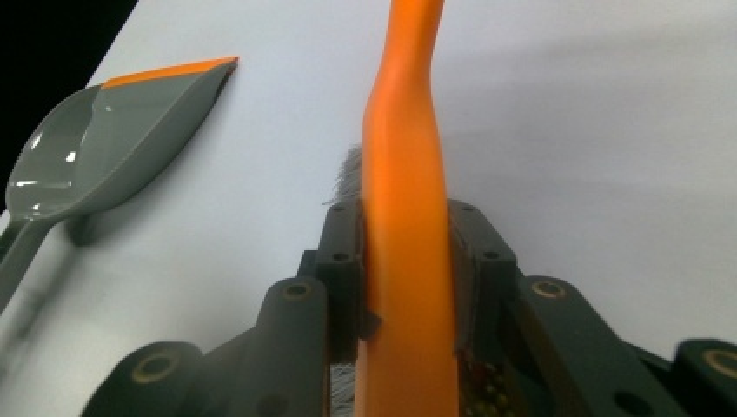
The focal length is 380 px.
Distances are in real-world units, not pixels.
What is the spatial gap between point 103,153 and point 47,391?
0.177 meters

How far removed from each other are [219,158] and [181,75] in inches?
4.08

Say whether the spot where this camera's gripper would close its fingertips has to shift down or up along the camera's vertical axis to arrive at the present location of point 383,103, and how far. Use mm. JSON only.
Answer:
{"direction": "up", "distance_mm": 33}

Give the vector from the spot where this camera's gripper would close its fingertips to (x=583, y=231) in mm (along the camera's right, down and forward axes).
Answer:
(63, 2, 13)

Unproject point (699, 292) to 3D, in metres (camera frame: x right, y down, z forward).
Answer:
(0.094, 0.024, 0.106)

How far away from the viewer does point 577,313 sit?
0.062 meters

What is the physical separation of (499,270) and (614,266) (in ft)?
0.223

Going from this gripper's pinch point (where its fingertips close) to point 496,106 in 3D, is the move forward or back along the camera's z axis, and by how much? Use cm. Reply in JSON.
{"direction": "forward", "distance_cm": 4.7}

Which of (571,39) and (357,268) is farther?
(571,39)

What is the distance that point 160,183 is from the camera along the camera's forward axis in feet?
0.832

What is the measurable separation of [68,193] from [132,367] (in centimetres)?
30.3

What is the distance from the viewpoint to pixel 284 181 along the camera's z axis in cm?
20.0

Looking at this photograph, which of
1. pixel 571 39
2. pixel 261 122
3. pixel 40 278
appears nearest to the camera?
pixel 571 39

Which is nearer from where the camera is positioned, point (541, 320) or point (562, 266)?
point (541, 320)

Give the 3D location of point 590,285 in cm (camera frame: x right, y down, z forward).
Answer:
(7.0, 2.5, 11.9)

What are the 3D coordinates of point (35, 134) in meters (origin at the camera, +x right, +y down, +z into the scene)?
(-0.277, -0.061, 0.313)

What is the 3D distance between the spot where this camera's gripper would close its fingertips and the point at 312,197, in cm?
8.3

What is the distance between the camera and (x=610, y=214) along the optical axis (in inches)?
4.88

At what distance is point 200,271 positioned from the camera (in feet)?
0.661

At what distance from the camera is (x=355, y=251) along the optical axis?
0.080 metres

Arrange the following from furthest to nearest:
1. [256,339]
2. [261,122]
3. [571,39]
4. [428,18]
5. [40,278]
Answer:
1. [40,278]
2. [261,122]
3. [571,39]
4. [428,18]
5. [256,339]

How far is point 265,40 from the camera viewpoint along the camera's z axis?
265mm

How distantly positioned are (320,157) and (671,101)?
0.476 feet

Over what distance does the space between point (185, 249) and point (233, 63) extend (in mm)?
137

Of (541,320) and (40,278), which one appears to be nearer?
(541,320)

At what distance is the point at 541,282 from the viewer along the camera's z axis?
0.235 feet

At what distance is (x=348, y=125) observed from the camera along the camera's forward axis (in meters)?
0.194
